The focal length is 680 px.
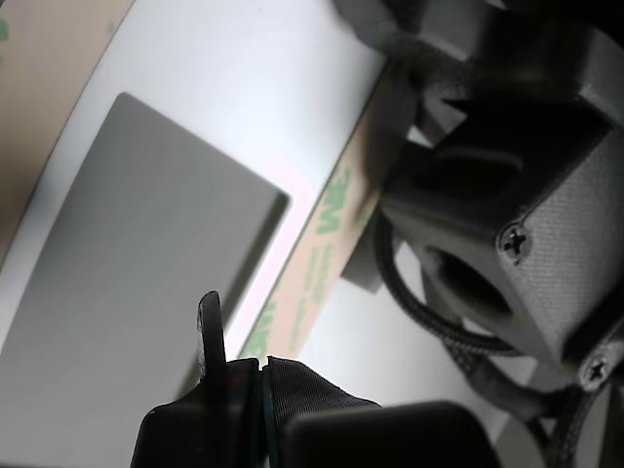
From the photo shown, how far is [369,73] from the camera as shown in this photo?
0.214 metres

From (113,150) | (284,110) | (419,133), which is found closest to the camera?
(113,150)

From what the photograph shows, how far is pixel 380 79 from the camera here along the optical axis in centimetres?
21.9

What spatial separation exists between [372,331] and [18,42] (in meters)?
0.202

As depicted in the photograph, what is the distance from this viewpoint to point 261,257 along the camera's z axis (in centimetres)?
20.7

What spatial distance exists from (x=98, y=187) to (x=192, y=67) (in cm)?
3.7

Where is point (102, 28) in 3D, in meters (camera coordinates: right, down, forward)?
(-0.048, -0.048, 0.131)

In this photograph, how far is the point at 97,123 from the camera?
14.2 cm

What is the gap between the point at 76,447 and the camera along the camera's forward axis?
172mm

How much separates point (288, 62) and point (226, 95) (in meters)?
0.023

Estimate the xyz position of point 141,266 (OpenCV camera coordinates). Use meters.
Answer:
(-0.047, 0.004, 0.170)

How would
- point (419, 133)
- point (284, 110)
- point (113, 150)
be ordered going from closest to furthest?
point (113, 150) → point (284, 110) → point (419, 133)

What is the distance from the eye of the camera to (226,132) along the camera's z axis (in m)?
0.176

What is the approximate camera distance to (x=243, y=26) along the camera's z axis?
0.165 m

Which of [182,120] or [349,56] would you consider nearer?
[182,120]

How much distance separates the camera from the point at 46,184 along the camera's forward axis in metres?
0.137

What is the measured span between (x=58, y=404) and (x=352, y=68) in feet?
0.440

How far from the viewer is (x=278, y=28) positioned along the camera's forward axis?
0.174 meters

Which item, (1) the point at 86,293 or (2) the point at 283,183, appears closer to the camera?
(1) the point at 86,293

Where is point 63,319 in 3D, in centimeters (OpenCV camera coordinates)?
(-6.4, 1.7, 15.6)

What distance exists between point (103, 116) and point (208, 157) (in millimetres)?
37

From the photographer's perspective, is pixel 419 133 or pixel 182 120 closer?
pixel 182 120

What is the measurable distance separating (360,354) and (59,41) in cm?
19.5
